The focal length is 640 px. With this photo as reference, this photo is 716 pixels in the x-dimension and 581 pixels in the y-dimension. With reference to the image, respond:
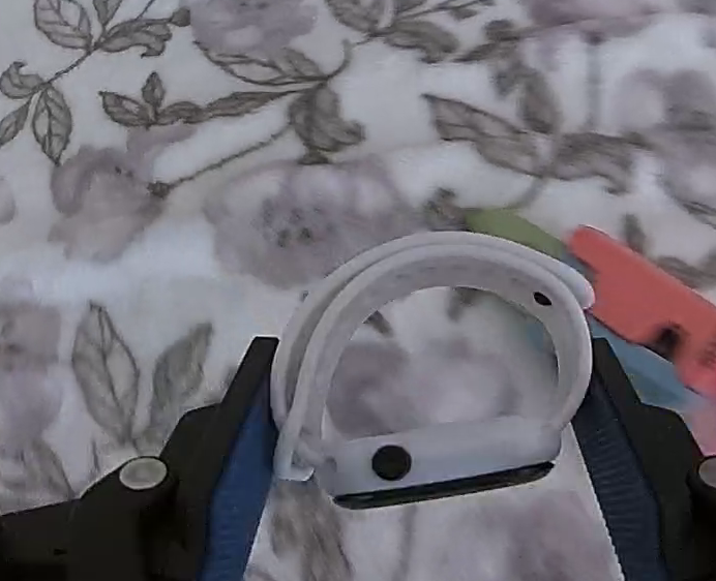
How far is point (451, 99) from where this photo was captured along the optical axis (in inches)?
9.86

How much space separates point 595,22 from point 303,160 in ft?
0.492

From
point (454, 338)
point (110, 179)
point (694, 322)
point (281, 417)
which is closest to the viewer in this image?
point (281, 417)

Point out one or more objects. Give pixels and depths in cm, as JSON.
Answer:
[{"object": "white silicone-strapped watch", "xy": [427, 391], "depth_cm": 21.8}]

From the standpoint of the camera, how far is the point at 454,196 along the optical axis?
0.780 ft

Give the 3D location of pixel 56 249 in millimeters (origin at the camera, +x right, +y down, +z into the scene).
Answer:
(-122, -13, 236)

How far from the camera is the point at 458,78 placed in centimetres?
25.3

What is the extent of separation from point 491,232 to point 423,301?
0.117 ft

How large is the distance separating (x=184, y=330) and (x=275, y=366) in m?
0.125

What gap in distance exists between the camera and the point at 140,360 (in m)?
0.223

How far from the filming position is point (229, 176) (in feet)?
0.797

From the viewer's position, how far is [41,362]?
22.3cm

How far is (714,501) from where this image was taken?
0.225 ft

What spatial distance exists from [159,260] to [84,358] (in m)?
0.048

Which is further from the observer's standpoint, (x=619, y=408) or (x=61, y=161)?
(x=61, y=161)

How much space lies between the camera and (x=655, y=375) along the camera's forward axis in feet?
0.593

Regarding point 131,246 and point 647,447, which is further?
point 131,246

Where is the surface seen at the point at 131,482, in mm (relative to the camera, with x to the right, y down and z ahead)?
(-31, 27, 80)
